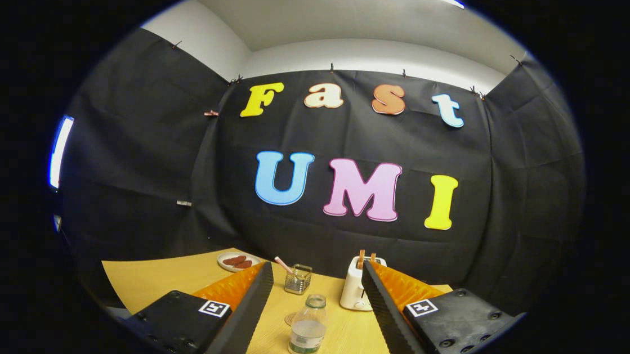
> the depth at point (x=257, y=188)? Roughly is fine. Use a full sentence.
As far as I can tell, point (x=257, y=188) is 1022 millimetres from the camera.
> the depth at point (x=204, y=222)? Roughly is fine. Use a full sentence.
As far as I can tell, point (x=204, y=222) is 1078 millimetres from the camera.
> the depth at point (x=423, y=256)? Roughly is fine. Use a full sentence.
As far as I can tell, point (x=423, y=256) is 695 millimetres from the camera.
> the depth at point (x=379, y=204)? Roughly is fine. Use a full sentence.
As far as I can tell, point (x=379, y=204) is 814 millimetres from the camera.
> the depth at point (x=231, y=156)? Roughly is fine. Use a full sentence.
As far as I can tell, point (x=231, y=156) is 1140 millimetres from the camera.
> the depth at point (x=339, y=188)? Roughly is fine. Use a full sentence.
As far as I can tell, point (x=339, y=188) is 882 millimetres from the camera.
